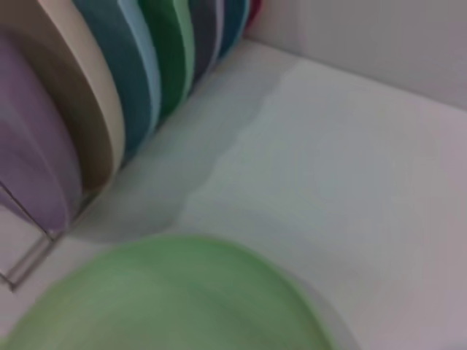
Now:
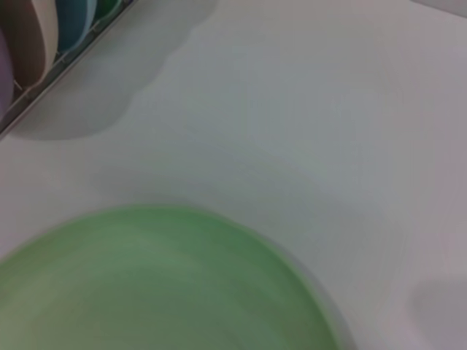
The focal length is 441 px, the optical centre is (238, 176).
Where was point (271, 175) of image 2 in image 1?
[324, 285]
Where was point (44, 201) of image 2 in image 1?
[100, 307]
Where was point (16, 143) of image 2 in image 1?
[73, 244]
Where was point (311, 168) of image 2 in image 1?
[364, 278]
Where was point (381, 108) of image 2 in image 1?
[429, 216]
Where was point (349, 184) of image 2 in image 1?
[404, 297]
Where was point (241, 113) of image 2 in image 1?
[290, 217]
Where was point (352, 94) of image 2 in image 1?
[399, 201]
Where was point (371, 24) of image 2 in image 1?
[412, 130]
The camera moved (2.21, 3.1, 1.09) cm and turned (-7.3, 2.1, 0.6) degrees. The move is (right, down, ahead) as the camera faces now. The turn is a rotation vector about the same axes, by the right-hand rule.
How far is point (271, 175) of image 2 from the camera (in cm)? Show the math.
Same point in image 1: (324, 285)
Lens distortion: small
Without the rotation = (324, 285) rotated by (7.3, -2.1, -0.6) degrees = (306, 226)
Shift in y = 226 - 175 = 51 px
Pixels from centre = 226 - 176 = 50 px
Depth = (focal length * move down - pixels from centre * move ahead) / shift = (441 * 3.1 - 50 * 1.09) / 51 = (1367.1 - 54.5) / 51 = 1312.6 / 51 = 25.7 cm
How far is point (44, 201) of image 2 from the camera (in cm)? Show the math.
Same point in image 1: (100, 307)
Lens distortion: small
Without the rotation = (100, 307) rotated by (7.3, -2.1, -0.6) degrees = (87, 250)
Shift in y = 250 - 201 = 49 px
Pixels from centre = 250 - 176 = 74 px
Depth = (focal length * move down - pixels from centre * move ahead) / shift = (441 * 3.1 - 74 * 1.09) / 49 = (1367.1 - 80.66) / 49 = 1286.44 / 49 = 26.3 cm
